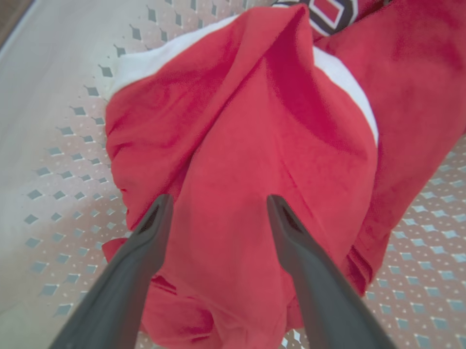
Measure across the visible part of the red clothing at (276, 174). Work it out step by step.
Real size ≈ 20.2 cm
Endpoints: (112, 174), (432, 174)
Apparent size = 432 - 112 = 320 px
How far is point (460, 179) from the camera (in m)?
0.153
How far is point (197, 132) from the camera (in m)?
0.132
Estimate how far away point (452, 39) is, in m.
0.102
